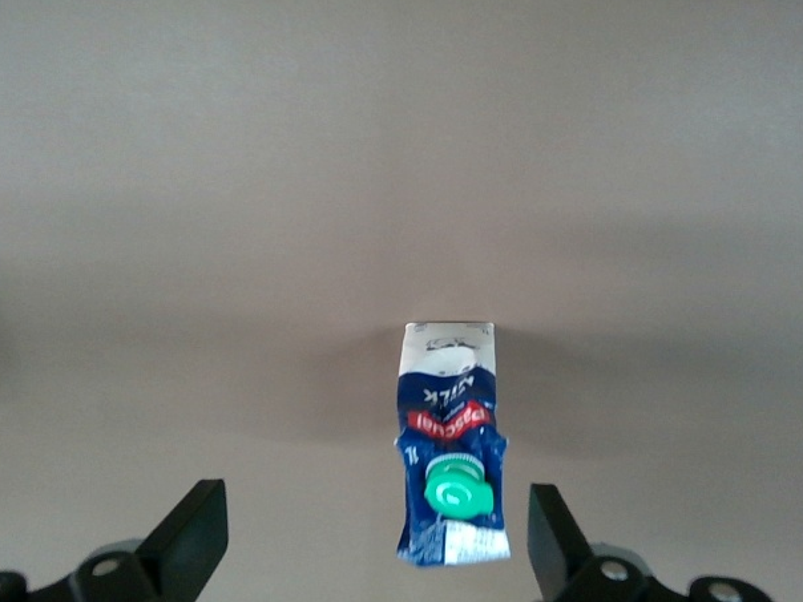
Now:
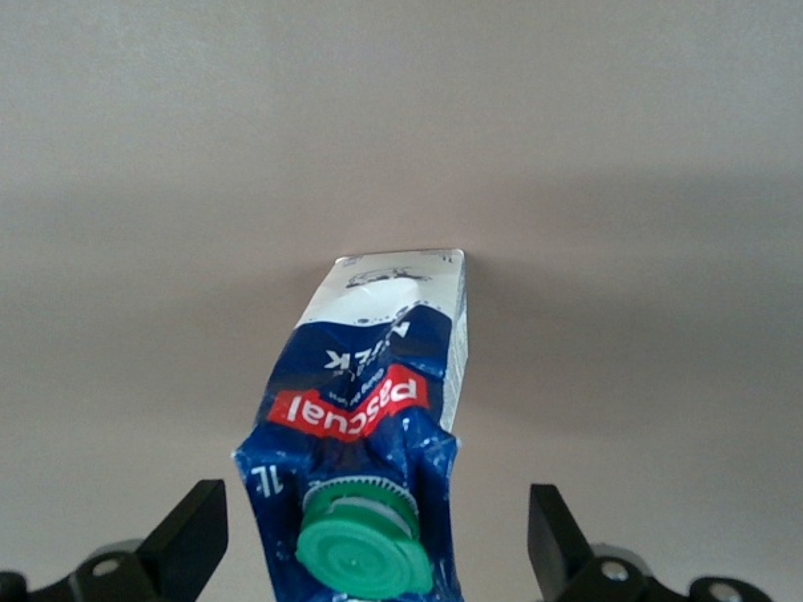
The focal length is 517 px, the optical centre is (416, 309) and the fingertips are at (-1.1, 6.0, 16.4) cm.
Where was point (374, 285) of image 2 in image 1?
[445, 350]
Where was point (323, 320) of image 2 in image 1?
[418, 371]
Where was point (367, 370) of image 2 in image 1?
[452, 402]
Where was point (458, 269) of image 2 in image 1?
[492, 338]
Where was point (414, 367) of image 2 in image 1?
[480, 402]
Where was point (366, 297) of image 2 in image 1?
[441, 357]
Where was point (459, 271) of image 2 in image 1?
[493, 340]
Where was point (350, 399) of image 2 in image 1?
[443, 418]
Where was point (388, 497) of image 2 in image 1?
[473, 466]
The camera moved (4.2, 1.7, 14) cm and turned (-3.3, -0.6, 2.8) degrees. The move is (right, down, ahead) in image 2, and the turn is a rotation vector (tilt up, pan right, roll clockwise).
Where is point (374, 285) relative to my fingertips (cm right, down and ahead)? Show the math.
Same point in image 1: (445, 350)
Lens distortion: small
Corrected for the turn = (445, 350) rotated by (3.3, 0.6, -2.8) degrees = (452, 319)
Parallax in x = 452 - 374 = 78 px
Pixels from centre = 452 - 416 = 36 px
Depth = (focal length × move right - pixels from centre × move ahead) / parallax = (517 × 4.2 - 36 × 14) / 78 = (2171.4 - 504) / 78 = 1667.4 / 78 = 21.4 cm
Right of the camera = (x - centre x) × depth / focal length = (374 - 416) × 21.4 / 517 = -1.7 cm
Down from the camera = (y - centre y) × depth / focal length = (285 - 309) × 21.4 / 517 = -1.0 cm
From the fingertips = (right, down, depth) - fingertips = (-1.7, -1.0, 21.4) - (-1.1, 6.0, 16.4) = (-0.6, -7.0, 5.0) cm
Between the fingers? no
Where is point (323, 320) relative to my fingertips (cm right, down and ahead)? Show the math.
Same point in image 1: (418, 371)
Lens distortion: small
Corrected for the turn = (418, 371) rotated by (3.3, 0.6, -2.8) degrees = (426, 341)
Parallax in x = 426 - 323 = 103 px
Pixels from centre = 426 - 416 = 10 px
Depth = (focal length × move right - pixels from centre × move ahead) / parallax = (517 × 4.2 - 10 × 14) / 103 = (2171.4 - 140) / 103 = 2031.4 / 103 = 19.7 cm
Right of the camera = (x - centre x) × depth / focal length = (323 - 416) × 19.7 / 517 = -3.5 cm
Down from the camera = (y - centre y) × depth / focal length = (320 - 309) × 19.7 / 517 = 0.4 cm
From the fingertips = (right, down, depth) - fingertips = (-3.5, 0.4, 19.7) - (-1.1, 6.0, 16.4) = (-2.4, -5.6, 3.3) cm
Between the fingers? no
